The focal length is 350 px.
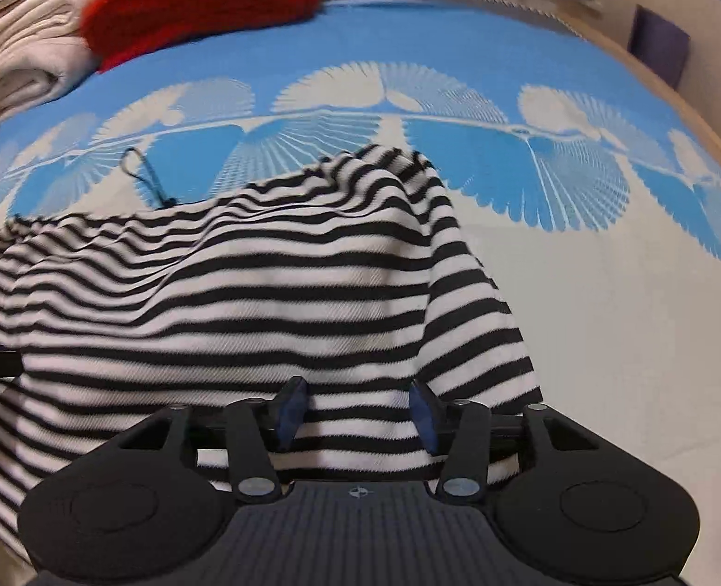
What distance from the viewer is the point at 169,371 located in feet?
0.45

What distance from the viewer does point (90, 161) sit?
33.7 cm

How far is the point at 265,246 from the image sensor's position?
15.7cm

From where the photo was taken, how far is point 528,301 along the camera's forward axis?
217 millimetres

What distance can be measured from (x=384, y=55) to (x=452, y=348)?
1.634ft

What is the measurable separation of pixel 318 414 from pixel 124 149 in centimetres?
41.4

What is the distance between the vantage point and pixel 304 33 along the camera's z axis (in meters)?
0.53

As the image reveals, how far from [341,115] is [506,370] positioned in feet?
1.04

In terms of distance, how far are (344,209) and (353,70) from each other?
1.148 ft

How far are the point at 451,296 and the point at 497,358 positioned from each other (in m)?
0.04

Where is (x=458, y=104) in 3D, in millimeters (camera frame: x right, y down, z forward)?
(116, -225, 359)

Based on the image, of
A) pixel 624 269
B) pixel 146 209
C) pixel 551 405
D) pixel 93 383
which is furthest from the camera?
pixel 146 209

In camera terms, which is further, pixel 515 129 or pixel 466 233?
pixel 515 129

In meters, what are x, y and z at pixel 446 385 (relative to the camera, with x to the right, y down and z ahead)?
(0.035, 0.037, 0.135)

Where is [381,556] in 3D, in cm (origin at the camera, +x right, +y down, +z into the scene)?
(0.3, 3.9, 4.0)

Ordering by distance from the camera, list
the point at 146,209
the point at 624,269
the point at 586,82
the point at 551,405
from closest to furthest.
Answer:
1. the point at 551,405
2. the point at 624,269
3. the point at 146,209
4. the point at 586,82

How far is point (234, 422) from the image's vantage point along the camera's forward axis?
0.272 feet

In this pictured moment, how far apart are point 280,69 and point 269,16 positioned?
319 millimetres

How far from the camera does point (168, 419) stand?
0.08 m

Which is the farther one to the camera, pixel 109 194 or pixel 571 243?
pixel 109 194

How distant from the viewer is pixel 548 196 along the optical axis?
0.902 ft

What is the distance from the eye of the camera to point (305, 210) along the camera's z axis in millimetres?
176

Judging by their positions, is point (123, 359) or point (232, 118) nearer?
point (123, 359)
